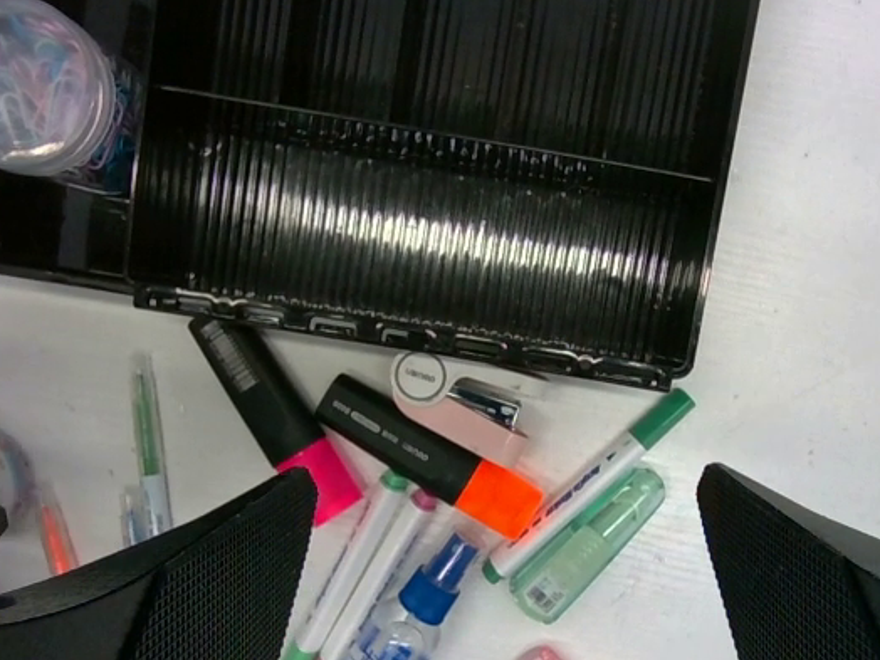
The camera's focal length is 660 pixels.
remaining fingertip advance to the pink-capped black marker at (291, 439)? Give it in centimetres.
8.3 centimetres
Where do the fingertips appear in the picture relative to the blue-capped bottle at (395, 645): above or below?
above
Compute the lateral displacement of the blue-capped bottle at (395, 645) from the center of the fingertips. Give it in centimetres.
left: 4.9 centimetres
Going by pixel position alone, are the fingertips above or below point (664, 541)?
above
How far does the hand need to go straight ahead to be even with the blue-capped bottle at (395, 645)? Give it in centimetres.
1.6 centimetres
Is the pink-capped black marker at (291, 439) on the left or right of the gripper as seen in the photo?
left
